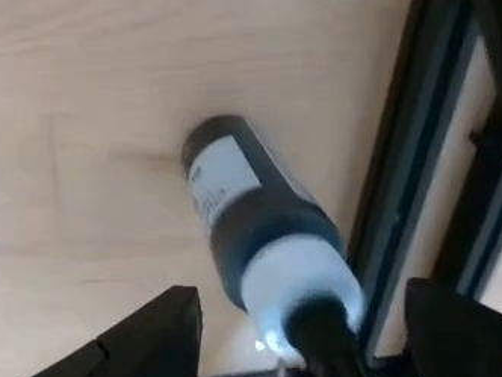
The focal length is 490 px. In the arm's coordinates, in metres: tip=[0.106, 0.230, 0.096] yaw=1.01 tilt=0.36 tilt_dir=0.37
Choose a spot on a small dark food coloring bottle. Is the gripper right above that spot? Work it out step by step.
Small dark food coloring bottle: pixel (274, 235)
Where the gripper would land: (245, 187)
Gap right in the image ≈ 0.004 m
Gap up in the image ≈ -0.007 m
Image right, in the arm's axes = (cos(yaw), sin(yaw)) = (cos(1.01), sin(1.01)) = (0.532, 0.847)
Image up, in the arm's axes = (-sin(yaw), cos(yaw)) = (-0.847, 0.532)
Move = gap right × image right + gap up × image up = 0.004 × (0.532, 0.847) + (-0.007) × (-0.847, 0.532) = (0.008, 0.000) m
Target = tip + move = (0.106, 0.230) + (0.008, 0.000) = (0.114, 0.230) m
Length of the move = √(0.008² + 0.000²) = 0.008 m
Lined up (within 0.02 m)? 0.008 < 0.02, so yes
